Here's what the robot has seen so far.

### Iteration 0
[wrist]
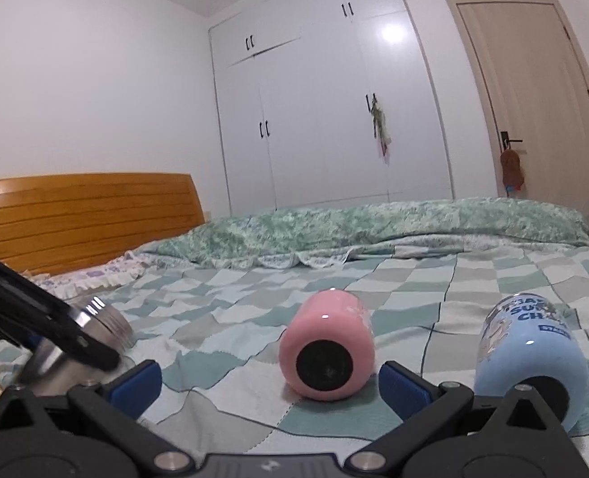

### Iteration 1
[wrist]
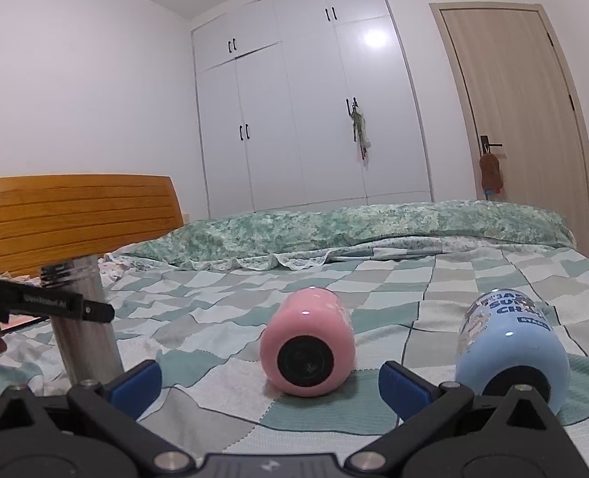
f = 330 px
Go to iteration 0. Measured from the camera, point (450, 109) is 1.9 m away.
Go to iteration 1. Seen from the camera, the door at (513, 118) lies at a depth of 1.7 m.
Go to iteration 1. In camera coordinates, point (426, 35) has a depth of 1.9 m.
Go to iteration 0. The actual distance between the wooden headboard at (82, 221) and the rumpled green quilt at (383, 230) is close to 1.4 m.
